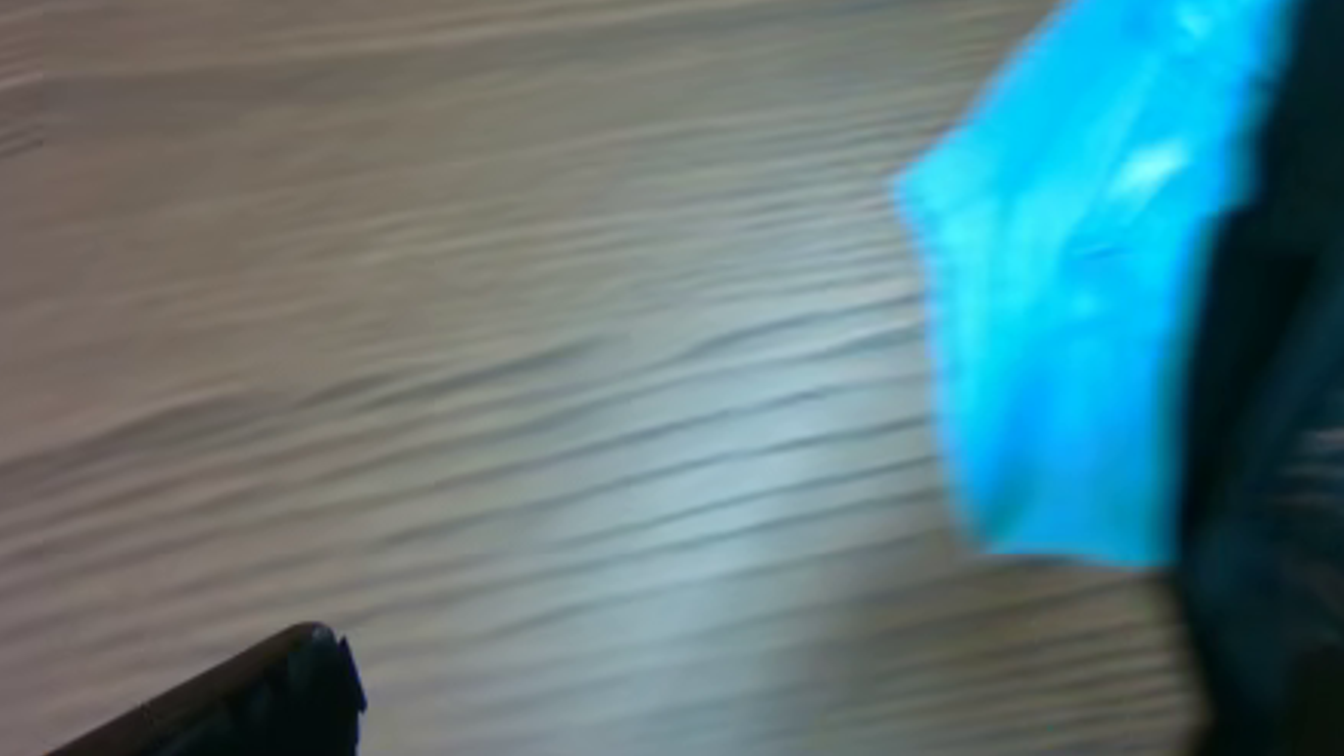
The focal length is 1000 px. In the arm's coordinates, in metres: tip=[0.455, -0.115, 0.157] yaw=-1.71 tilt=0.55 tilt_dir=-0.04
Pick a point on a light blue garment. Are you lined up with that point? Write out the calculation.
Light blue garment: pixel (1066, 197)
Spot straight below the gripper: (857, 529)
Gap right in the picture ≈ 0.055 m
Gap up in the picture ≈ 0.086 m
Picture right, in the arm's axes = (cos(yaw), sin(yaw)) = (cos(-1.71), sin(-1.71)) = (-0.139, -0.990)
Picture up, in the arm's axes = (-sin(yaw), cos(yaw)) = (0.990, -0.139)
Move = gap right * picture right + gap up * picture up = 0.055 * (-0.139, -0.990) + 0.086 * (0.990, -0.139) = (0.077, -0.066) m
Goal = tip + move = (0.455, -0.115) + (0.077, -0.066) = (0.532, -0.181) m
Distance to move = sqrt(0.077^2 + (-0.066)^2) = 0.101 m
Lined up (within 0.02 m)? 0.101 >= 0.02, so no
